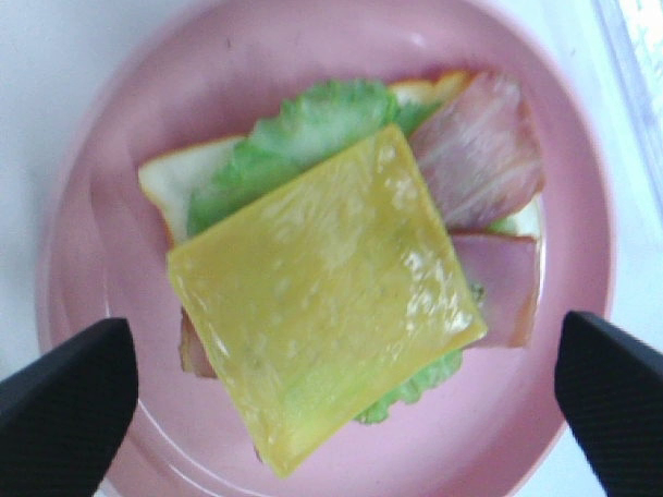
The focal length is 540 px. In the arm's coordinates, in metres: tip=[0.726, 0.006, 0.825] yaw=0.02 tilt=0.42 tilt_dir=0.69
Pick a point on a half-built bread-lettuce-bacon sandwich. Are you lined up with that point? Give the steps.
Half-built bread-lettuce-bacon sandwich: pixel (350, 251)
Spot straight below the gripper: (293, 298)
Error right in the image ≈ 0.018 m
Error up in the image ≈ 0.014 m
Image right, in the arm's axes = (cos(yaw), sin(yaw)) = (cos(0.02), sin(0.02)) = (1.000, 0.020)
Image up, in the arm's axes = (-sin(yaw), cos(yaw)) = (-0.020, 1.000)
Move = error right × image right + error up × image up = 0.018 × (1.000, 0.020) + 0.014 × (-0.020, 1.000) = (0.018, 0.014) m
Target = tip + move = (0.726, 0.006) + (0.018, 0.014) = (0.744, 0.020) m
Length of the move = √(0.018² + 0.014²) = 0.023 m
Lined up (within 0.02 m)? 0.023 ≥ 0.02, so no
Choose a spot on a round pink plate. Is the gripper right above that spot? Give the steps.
Round pink plate: pixel (253, 45)
Spot straight below the gripper: (293, 298)
Error right in the image ≈ -0.006 m
Error up in the image ≈ 0.080 m
Image right, in the arm's axes = (cos(yaw), sin(yaw)) = (cos(0.02), sin(0.02)) = (1.000, 0.020)
Image up, in the arm's axes = (-sin(yaw), cos(yaw)) = (-0.020, 1.000)
Move = error right × image right + error up × image up = -0.006 × (1.000, 0.020) + 0.080 × (-0.020, 1.000) = (-0.008, 0.080) m
Target = tip + move = (0.726, 0.006) + (-0.008, 0.080) = (0.718, 0.086) m
Length of the move = √((-0.008)² + 0.080²) = 0.080 m
Lined up (within 0.02 m)? 0.080 ≥ 0.02, so no
